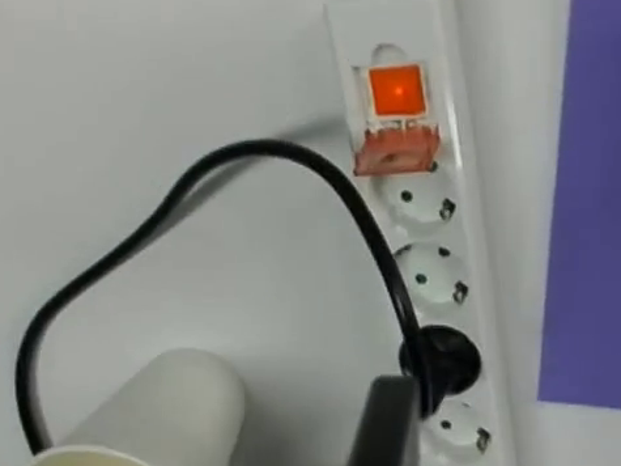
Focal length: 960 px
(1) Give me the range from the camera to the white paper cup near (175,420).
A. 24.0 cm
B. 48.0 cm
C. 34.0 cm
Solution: B. 48.0 cm
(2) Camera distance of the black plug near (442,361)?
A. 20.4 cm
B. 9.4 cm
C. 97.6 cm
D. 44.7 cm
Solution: D. 44.7 cm
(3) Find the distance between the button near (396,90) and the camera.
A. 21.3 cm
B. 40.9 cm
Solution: B. 40.9 cm
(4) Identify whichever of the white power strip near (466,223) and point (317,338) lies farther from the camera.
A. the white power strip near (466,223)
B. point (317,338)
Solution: B. point (317,338)
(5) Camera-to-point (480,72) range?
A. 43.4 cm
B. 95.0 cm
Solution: A. 43.4 cm
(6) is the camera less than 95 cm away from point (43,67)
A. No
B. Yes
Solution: B. Yes
